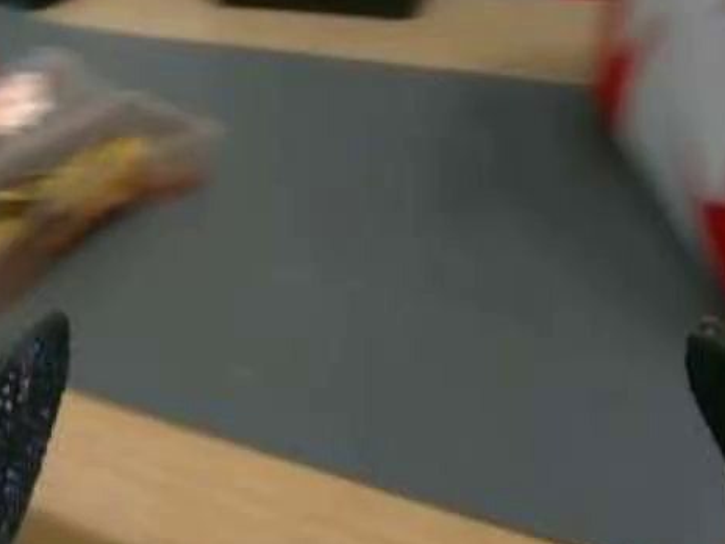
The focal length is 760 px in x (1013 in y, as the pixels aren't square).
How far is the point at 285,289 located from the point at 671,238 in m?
0.223

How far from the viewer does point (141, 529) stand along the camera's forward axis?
0.960ft

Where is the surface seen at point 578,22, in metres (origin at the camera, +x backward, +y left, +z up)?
(-0.756, -0.207, 0.180)

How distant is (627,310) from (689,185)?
0.204 ft

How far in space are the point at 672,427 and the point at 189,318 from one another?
0.237 meters

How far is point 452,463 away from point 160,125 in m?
0.293

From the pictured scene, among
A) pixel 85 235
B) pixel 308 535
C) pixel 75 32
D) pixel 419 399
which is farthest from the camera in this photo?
pixel 75 32

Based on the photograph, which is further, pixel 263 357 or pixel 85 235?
pixel 85 235

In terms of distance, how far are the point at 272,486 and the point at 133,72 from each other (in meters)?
0.442

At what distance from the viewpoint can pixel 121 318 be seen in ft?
1.310

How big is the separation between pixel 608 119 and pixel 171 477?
38.0 centimetres

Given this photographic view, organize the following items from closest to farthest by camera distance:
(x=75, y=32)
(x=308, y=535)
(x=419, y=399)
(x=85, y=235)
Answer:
1. (x=308, y=535)
2. (x=419, y=399)
3. (x=85, y=235)
4. (x=75, y=32)

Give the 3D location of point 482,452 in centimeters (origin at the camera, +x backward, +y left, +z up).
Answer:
(-32.7, -5.0, -5.8)

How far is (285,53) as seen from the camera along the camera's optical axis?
0.695m

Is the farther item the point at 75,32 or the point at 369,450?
the point at 75,32

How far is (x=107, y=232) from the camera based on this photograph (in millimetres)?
464

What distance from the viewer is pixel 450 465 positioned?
12.64 inches

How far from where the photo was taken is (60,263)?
437 millimetres

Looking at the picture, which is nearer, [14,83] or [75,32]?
[14,83]

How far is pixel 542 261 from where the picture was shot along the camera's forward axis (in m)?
0.442

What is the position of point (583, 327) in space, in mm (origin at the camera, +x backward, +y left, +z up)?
(-393, -111, -22)

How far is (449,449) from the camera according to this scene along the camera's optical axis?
32.9cm

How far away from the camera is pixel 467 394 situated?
357 mm
